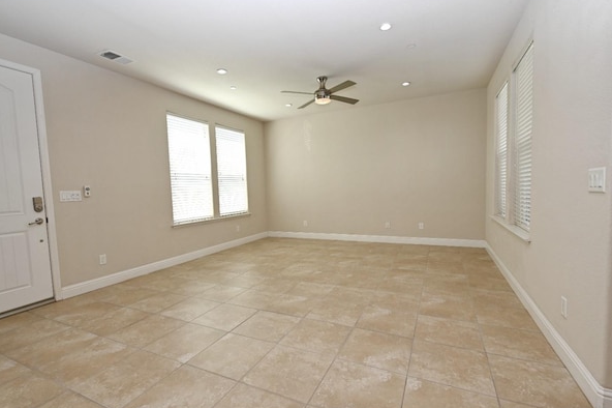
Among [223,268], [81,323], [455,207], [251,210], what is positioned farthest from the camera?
[251,210]

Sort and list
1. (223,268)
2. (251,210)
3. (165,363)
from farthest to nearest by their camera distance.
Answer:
1. (251,210)
2. (223,268)
3. (165,363)

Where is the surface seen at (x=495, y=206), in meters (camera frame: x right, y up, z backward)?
(2.87, -0.04, -4.38)

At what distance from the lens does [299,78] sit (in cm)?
423

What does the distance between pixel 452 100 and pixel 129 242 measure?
5912 mm

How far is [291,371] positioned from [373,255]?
3.34 m

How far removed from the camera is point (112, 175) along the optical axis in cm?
374

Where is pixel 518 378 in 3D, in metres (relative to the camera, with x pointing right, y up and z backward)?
(1.28, -1.05, -1.73)

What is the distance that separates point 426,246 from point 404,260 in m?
1.18

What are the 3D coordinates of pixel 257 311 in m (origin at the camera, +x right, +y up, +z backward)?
(-0.48, -1.06, -2.77)

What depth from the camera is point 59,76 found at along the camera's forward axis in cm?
322

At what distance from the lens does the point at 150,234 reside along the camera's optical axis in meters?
4.24

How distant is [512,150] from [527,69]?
91 cm

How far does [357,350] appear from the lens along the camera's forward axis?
2.06 meters

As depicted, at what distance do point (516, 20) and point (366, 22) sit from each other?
1535mm

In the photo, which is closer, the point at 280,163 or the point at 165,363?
the point at 165,363

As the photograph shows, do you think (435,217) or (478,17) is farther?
(435,217)

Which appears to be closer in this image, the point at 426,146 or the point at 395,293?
the point at 395,293

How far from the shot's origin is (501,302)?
2.84 meters

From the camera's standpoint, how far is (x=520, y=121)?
3.17 meters

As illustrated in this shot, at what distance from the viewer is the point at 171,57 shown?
3442 millimetres

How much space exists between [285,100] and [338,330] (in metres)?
4.24

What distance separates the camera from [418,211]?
568 cm
